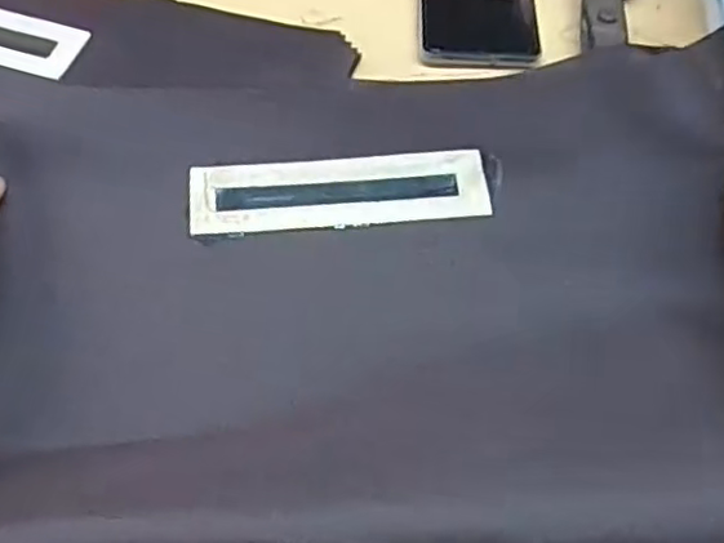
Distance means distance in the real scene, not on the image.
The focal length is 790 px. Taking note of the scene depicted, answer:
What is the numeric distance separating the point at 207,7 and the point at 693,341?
0.347 meters

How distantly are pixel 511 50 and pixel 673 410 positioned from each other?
0.769ft

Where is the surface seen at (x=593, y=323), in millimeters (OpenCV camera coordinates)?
(108, 24, 383)

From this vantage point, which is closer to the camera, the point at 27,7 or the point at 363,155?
the point at 363,155

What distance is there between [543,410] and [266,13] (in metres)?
0.301

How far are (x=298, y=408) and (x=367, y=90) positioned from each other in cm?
19.2

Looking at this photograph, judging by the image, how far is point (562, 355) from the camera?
0.377 m

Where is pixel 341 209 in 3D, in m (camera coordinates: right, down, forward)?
(-0.011, -0.033, 0.415)

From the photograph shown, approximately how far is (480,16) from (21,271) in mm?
310

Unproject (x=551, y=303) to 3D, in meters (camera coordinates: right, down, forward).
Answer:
(0.092, 0.015, 0.392)

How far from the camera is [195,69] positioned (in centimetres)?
45.8

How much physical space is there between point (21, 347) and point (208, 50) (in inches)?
8.17

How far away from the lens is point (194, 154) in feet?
1.390

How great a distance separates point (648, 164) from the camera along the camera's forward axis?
1.376ft

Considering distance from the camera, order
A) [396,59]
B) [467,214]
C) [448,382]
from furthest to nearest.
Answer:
1. [396,59]
2. [467,214]
3. [448,382]

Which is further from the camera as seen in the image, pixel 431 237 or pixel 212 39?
pixel 212 39

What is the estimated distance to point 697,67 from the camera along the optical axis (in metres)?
0.452

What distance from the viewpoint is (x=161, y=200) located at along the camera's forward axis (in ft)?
1.348

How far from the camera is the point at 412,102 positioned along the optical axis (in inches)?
17.73

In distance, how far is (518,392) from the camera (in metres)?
0.368

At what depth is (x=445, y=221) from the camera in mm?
414

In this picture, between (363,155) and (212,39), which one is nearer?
(363,155)

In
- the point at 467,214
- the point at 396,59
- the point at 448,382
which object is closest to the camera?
the point at 448,382
